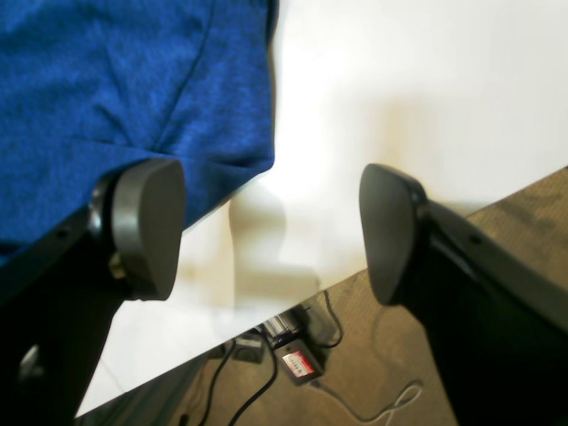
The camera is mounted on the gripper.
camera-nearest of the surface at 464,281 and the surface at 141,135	surface at 464,281
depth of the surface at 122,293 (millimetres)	83
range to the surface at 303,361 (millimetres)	869
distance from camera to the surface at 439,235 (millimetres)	74
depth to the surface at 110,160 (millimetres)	158
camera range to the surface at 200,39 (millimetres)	141
